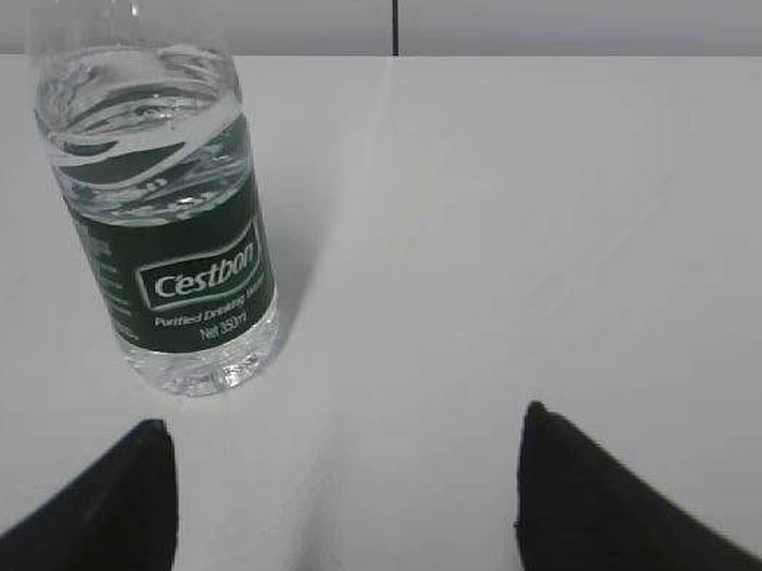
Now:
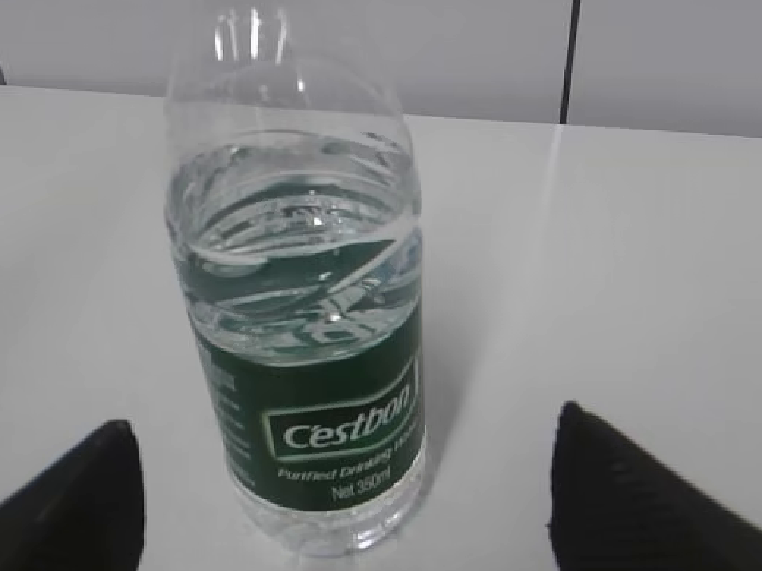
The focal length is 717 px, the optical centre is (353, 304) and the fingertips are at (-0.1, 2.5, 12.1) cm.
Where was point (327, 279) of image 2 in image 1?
[172, 155]
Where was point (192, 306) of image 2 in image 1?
[67, 189]
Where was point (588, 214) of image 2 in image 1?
[416, 126]
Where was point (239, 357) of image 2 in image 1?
[110, 224]
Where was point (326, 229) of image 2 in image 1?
[169, 118]
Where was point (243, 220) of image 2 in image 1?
[103, 119]
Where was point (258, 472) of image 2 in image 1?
[139, 326]
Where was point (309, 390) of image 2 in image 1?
[170, 245]
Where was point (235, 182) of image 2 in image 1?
[92, 91]
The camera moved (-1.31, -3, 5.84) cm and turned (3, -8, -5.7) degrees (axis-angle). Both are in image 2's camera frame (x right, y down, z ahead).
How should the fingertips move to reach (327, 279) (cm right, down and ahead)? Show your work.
Same point in image 1: (172, 155)
Lens distortion: small
Corrected for the turn = (172, 155) rotated by (-3, 8, 5.7) degrees = (290, 185)
Disparity in y = 185 - 279 = -94 px
Pixels from centre = 185 - 304 = -119 px
Depth = (focal length * move down - pixels from centre * move ahead) / disparity = (717 * (-3) - (-119) * 5.84) / (-94) = (-2151 - (-694.96)) / (-94) = -1456.04 / (-94) = 15.5 cm
Right of the camera = (x - centre x) * depth / focal length = (327 - 353) * 15.5 / 717 = -0.6 cm
Down from the camera = (y - centre y) * depth / focal length = (279 - 304) * 15.5 / 717 = -0.5 cm
Offset = (right, down, depth) - fingertips = (-0.6, -0.5, 15.5) - (-0.1, 2.5, 12.1) = (-0.5, -3.0, 3.4) cm
Between the fingers? no
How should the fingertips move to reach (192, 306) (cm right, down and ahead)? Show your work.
Same point in image 1: (67, 189)
Lens distortion: small
Corrected for the turn = (67, 189) rotated by (-3, 8, 5.7) degrees = (189, 210)
Disparity in y = 210 - 306 = -96 px
Pixels from centre = 210 - 304 = -94 px
Depth = (focal length * move down - pixels from centre * move ahead) / disparity = (717 * (-3) - (-94) * 5.84) / (-96) = (-2151 - (-548.96)) / (-96) = -1602.04 / (-96) = 16.7 cm
Right of the camera = (x - centre x) * depth / focal length = (192 - 353) * 16.7 / 717 = -3.7 cm
Down from the camera = (y - centre y) * depth / focal length = (306 - 304) * 16.7 / 717 = 0.0 cm
Offset = (right, down, depth) - fingertips = (-3.7, 0.0, 16.7) - (-0.1, 2.5, 12.1) = (-3.6, -2.5, 4.6) cm
Between the fingers? no
